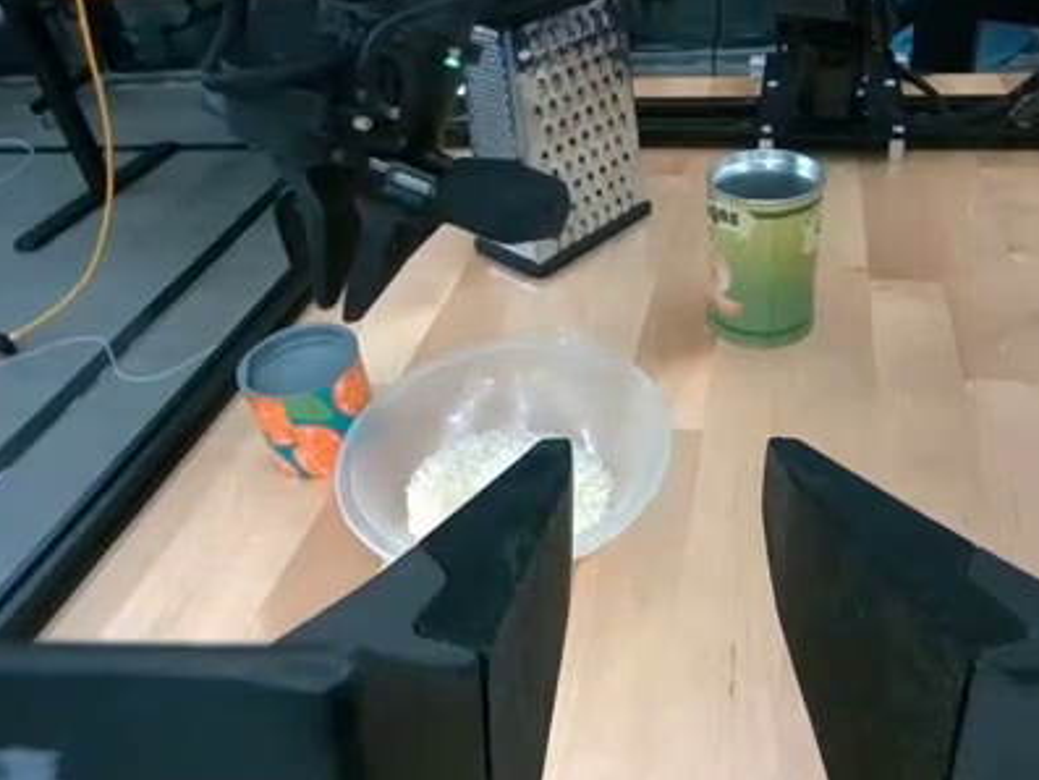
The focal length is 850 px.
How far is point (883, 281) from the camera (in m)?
0.557
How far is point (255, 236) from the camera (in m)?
2.589
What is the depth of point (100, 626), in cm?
38.9
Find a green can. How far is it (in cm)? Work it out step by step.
Pixel: (762, 247)
Endpoints: (766, 140), (766, 344)
Apparent size = 344 - 140 = 204 px
Actual size ≈ 12.3 cm
Distance from the camera = focal length · actual size / apparent size = 850 · 12.3 / 204 = 51.2 cm
